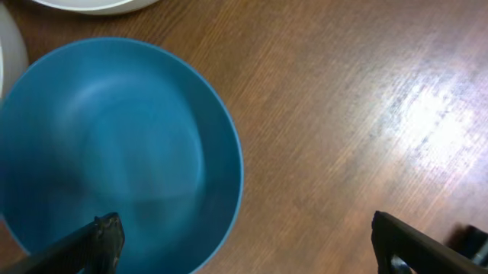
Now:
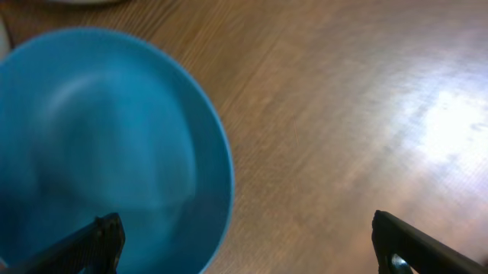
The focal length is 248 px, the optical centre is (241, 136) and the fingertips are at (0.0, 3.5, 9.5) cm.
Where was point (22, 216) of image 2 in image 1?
[41, 210]
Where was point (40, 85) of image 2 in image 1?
[58, 90]
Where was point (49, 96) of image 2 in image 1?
[66, 99]
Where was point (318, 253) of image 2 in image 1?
[316, 232]
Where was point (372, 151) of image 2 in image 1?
[357, 138]
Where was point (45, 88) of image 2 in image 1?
[63, 93]
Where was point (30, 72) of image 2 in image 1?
[50, 79]
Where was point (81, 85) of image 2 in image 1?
[96, 89]
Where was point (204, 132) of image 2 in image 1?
[211, 128]
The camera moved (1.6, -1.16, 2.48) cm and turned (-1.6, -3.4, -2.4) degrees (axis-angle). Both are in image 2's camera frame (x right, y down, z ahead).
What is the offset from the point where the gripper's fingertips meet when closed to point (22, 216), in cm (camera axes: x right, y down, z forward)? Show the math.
In image 1: (41, 210)
Lens distortion: small
Corrected for the turn = (41, 210) rotated by (1.6, 3.4, 2.4) degrees = (63, 192)
Shift in x = 63 - 22 = 41 px
Pixels from centre = 63 - 241 = -178 px
Depth = (focal length × move right - pixels from centre × move ahead) / shift = (248 × 1.6 - (-178) × 2.48) / 41 = (396.8 - (-441.44)) / 41 = 838.24 / 41 = 20.4 cm
Right of the camera ≈ -18.2 cm
Down from the camera ≈ 6.7 cm
Offset = (right, down, depth) - fingertips = (-18.2, 6.7, 20.4) - (0.0, 3.5, 9.5) = (-18.2, 3.2, 10.9) cm
Would the fingertips close on that exact spot? no
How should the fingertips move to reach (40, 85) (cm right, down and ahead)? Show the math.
In image 1: (58, 90)
Lens distortion: small
Corrected for the turn = (58, 90) rotated by (1.6, 3.4, 2.4) degrees = (81, 78)
Shift in x = 81 - 40 = 41 px
Pixels from centre = 81 - 241 = -160 px
Depth = (focal length × move right - pixels from centre × move ahead) / shift = (248 × 1.6 - (-160) × 2.48) / 41 = (396.8 - (-396.8)) / 41 = 793.6 / 41 = 19.4 cm
Right of the camera ≈ -16.0 cm
Down from the camera ≈ -4.0 cm
Offset = (right, down, depth) - fingertips = (-16.0, -4.0, 19.4) - (0.0, 3.5, 9.5) = (-16.0, -7.5, 9.9) cm
Would the fingertips close on that exact spot? no
